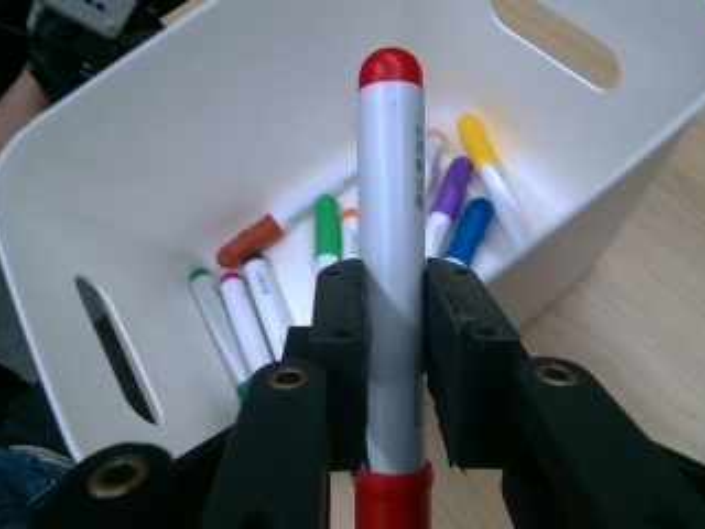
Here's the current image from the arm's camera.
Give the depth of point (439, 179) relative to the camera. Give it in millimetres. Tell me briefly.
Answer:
Point (439, 179) lies at roughly 315 millimetres from the camera.
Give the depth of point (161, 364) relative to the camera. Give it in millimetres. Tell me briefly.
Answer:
Point (161, 364) lies at roughly 232 millimetres from the camera.
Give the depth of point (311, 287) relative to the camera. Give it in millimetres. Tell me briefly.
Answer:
Point (311, 287) lies at roughly 307 millimetres from the camera.
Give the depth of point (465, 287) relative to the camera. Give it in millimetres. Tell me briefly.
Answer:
Point (465, 287) lies at roughly 87 millimetres from the camera.
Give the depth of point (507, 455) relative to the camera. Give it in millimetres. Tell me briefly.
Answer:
Point (507, 455) lies at roughly 74 millimetres from the camera.
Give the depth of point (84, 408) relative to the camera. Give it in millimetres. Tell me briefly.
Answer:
Point (84, 408) lies at roughly 158 millimetres from the camera.
